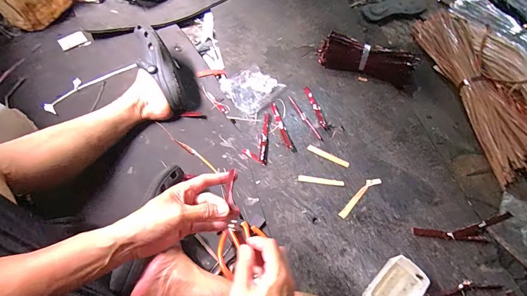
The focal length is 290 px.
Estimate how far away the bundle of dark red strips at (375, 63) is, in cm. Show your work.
Endpoints: (320, 46), (412, 72)
True size ≈ 25.7 cm
Size in the image = sqrt((412 - 320)^2 + (72 - 46)^2) = 96 px
Distance from the camera = focal length * true size / size in the image = 290 * 25.7 / 96 = 77.6 cm
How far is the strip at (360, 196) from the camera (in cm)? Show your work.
Endpoints: (338, 215), (377, 178)
True size ≈ 11.6 cm
Size in the image = sqrt((377 - 338)^2 + (215 - 178)^2) = 54 px
Distance from the camera = focal length * true size / size in the image = 290 * 11.6 / 54 = 62.3 cm
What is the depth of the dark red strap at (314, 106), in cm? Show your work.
Endpoints: (306, 86), (326, 130)
True size ≈ 12.3 cm
Size in the image = sqrt((326 - 306)^2 + (130 - 86)^2) = 48 px
Distance from the camera = focal length * true size / size in the image = 290 * 12.3 / 48 = 74.3 cm
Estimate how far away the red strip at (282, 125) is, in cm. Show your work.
Endpoints: (272, 103), (293, 152)
True size ≈ 13.1 cm
Size in the image = sqrt((293 - 272)^2 + (152 - 103)^2) = 53 px
Distance from the camera = focal length * true size / size in the image = 290 * 13.1 / 53 = 71.7 cm
